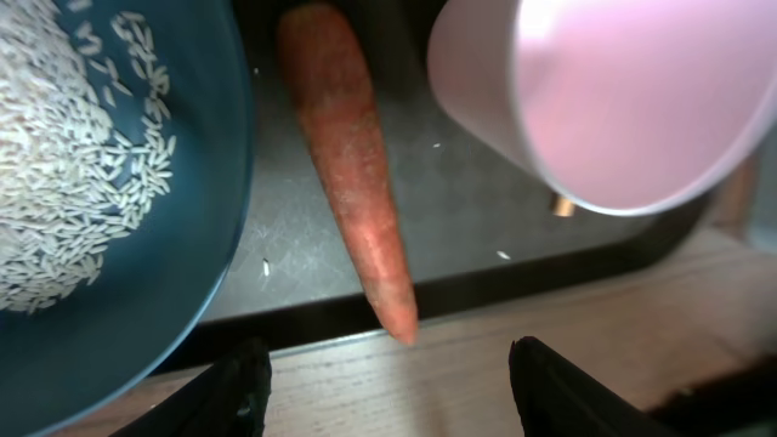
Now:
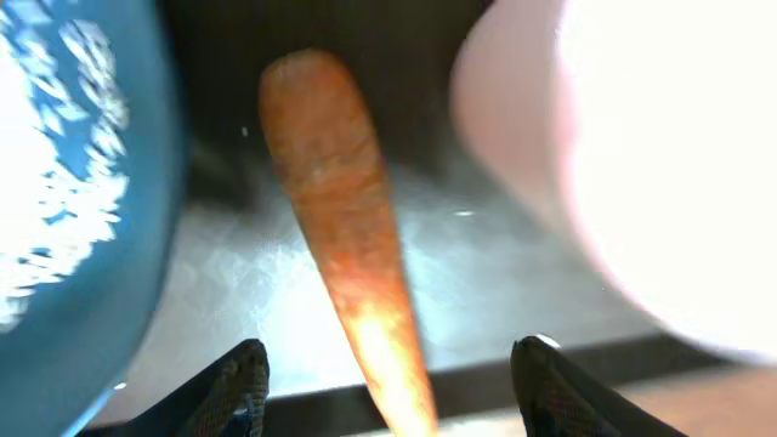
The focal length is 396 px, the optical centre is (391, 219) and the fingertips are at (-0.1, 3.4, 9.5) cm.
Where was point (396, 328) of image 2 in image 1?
[387, 231]
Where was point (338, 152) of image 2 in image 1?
[343, 82]
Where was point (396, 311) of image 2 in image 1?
[388, 217]
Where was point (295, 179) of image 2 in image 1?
[309, 103]
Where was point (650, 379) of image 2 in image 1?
[562, 289]
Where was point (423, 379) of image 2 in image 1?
[407, 277]
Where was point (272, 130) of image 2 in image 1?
[291, 63]
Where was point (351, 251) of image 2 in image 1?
[353, 165]
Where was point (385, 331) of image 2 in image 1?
[378, 234]
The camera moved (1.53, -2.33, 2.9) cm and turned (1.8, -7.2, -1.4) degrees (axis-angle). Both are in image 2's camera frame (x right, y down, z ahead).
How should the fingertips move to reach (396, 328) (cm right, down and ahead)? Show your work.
Match in image 1: (387, 231)
Lens distortion: small
Without the rotation = (387, 231) rotated by (-1.8, 7.2, 1.4) degrees = (437, 244)
Shift in y = 244 − 328 = -84 px
Pixels from centre = 244 − 219 = 25 px
Depth = (focal length × move down − pixels from centre × move ahead) / shift = (396 × (-2.33) − 25 × 2.9) / (-84) = (-922.68 − 72.5) / (-84) = -995.18 / (-84) = 11.8 cm
Right of the camera = (x − centre x) × depth / focal length = (396 − 391) × 11.8 / 396 = 0.1 cm
Down from the camera = (y − centre y) × depth / focal length = (328 − 219) × 11.8 / 396 = 3.2 cm
From the fingertips = (right, down, depth) − fingertips = (0.1, 3.2, 11.8) − (-0.1, 3.4, 9.5) = (0.2, -0.2, 2.3) cm
If I closed now, would that point be between the fingertips? no
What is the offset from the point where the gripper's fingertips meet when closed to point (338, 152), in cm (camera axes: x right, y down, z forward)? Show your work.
Match in image 1: (343, 82)
Lens distortion: small
Without the rotation = (343, 82) rotated by (-1.8, 7.2, 1.4) degrees = (396, 96)
Shift in x = 396 − 338 = 58 px
Pixels from centre = 396 − 391 = 5 px
Depth = (focal length × move right − pixels from centre × move ahead) / shift = (396 × 1.53 − 5 × 2.9) / 58 = (605.88 − 14.5) / 58 = 591.38 / 58 = 10.2 cm
Right of the camera = (x − centre x) × depth / focal length = (338 − 391) × 10.2 / 396 = -1.4 cm
Down from the camera = (y − centre y) × depth / focal length = (152 − 219) × 10.2 / 396 = -1.7 cm
From the fingertips = (right, down, depth) − fingertips = (-1.4, -1.7, 10.2) − (-0.1, 3.4, 9.5) = (-1.3, -5.1, 0.7) cm
If I closed now, would that point be between the fingertips? no
